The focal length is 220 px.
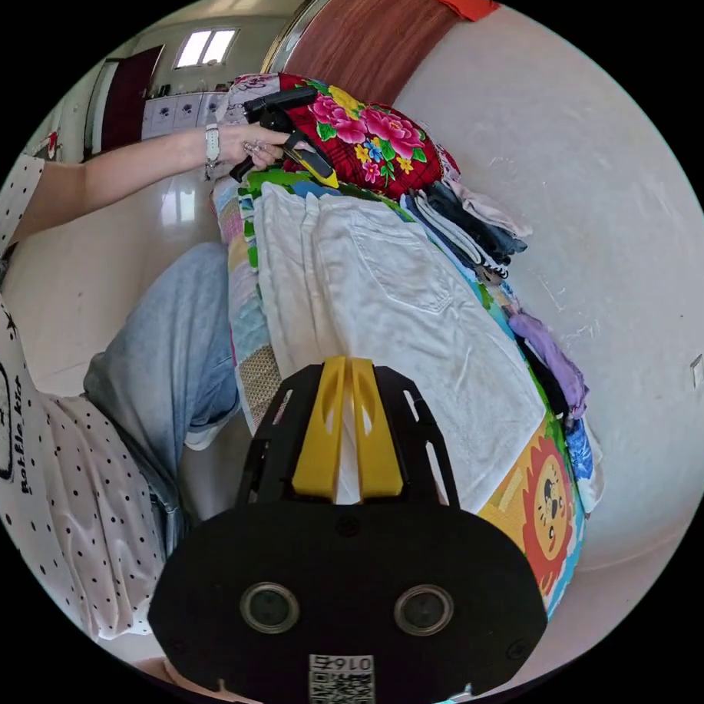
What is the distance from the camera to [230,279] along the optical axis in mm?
361

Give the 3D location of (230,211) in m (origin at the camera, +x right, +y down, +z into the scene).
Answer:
(-0.296, -0.349, 0.418)

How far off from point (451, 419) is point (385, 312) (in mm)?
194

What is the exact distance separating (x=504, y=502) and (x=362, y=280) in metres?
0.488

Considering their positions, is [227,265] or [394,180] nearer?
[227,265]

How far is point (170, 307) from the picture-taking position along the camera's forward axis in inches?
12.92

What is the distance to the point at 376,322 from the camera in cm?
32.2

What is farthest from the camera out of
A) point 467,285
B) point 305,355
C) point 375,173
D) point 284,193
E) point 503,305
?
point 503,305

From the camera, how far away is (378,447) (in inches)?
2.76

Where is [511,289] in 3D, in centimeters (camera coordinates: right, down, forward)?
(86.3, -34.1, 95.8)

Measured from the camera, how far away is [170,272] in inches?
13.50

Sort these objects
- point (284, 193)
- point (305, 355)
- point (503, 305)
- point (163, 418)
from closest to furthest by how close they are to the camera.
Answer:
point (305, 355) → point (163, 418) → point (284, 193) → point (503, 305)

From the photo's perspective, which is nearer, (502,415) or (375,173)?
(502,415)

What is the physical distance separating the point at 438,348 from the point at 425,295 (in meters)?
0.117

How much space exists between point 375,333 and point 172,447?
1.530ft

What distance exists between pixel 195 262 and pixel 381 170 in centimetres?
75.5

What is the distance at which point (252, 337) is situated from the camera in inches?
12.01

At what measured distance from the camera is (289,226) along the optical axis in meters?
0.369

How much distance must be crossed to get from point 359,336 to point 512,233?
2.411 feet

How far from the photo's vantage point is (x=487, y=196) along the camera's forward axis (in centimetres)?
80.9

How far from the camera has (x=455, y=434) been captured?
28.5cm

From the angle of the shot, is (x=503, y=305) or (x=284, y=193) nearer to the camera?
(x=284, y=193)

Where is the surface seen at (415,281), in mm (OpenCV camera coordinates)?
(130, -144, 417)
